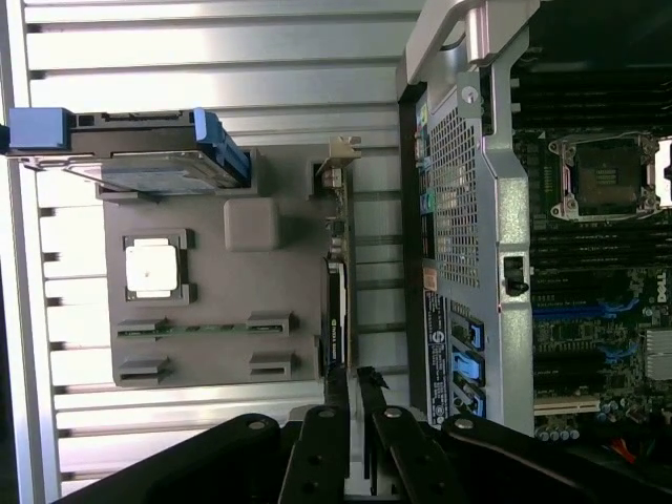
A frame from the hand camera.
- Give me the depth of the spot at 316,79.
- 0.367 metres.
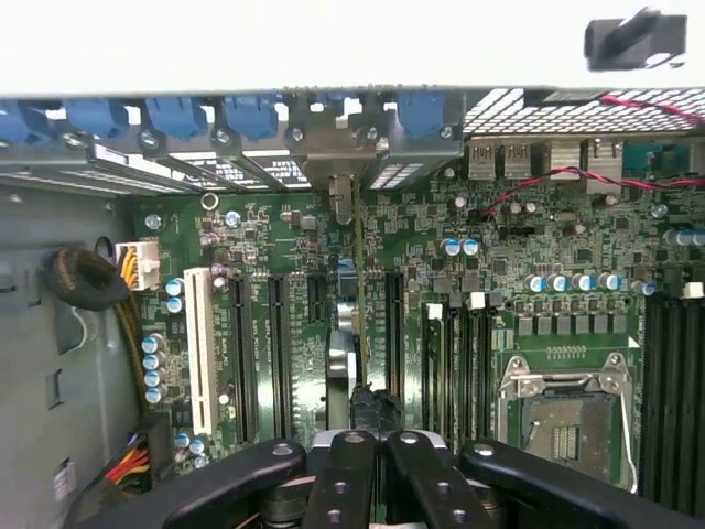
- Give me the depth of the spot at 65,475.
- 0.178 metres.
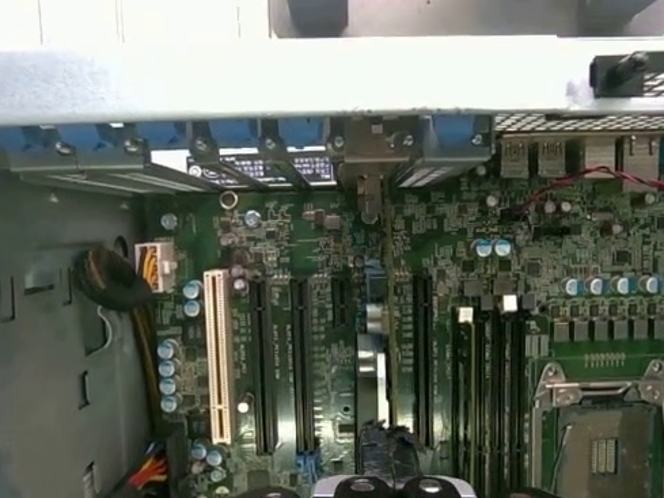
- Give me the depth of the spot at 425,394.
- 0.269 metres.
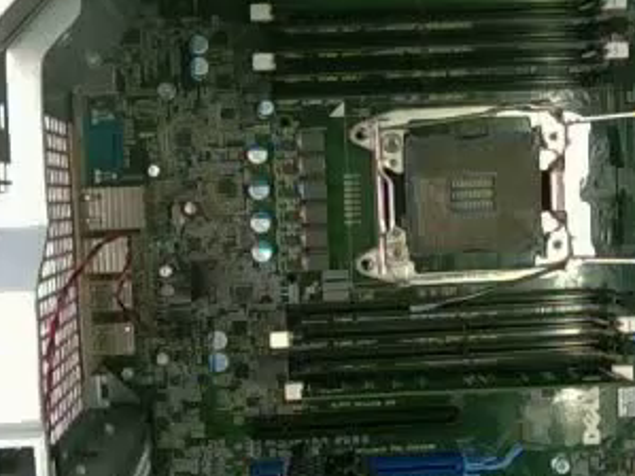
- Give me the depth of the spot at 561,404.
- 0.371 metres.
